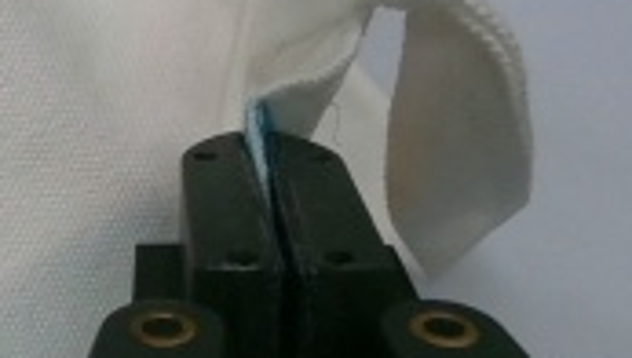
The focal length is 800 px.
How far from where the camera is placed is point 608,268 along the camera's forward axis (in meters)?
0.20

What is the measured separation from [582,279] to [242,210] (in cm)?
12.8

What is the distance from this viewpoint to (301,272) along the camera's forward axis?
0.08 m

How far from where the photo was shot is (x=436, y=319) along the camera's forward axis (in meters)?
0.08

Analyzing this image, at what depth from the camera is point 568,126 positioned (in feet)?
0.69

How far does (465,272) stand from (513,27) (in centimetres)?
7.1

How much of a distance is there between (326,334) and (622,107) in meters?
0.17

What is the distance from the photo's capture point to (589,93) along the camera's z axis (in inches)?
8.61

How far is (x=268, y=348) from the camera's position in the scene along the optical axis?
79 millimetres

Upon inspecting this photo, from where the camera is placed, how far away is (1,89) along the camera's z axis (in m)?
0.10

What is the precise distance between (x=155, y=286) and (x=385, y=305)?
0.080 feet

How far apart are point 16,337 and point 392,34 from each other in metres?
0.13

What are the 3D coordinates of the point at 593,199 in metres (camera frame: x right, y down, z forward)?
(0.066, 0.005, 0.205)

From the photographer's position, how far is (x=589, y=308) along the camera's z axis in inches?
7.59

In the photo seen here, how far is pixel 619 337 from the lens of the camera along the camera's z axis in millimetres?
193

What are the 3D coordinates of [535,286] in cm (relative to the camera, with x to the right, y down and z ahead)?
(4.8, 2.4, 18.9)

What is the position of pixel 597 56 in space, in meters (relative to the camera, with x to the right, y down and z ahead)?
(0.073, -0.033, 0.225)
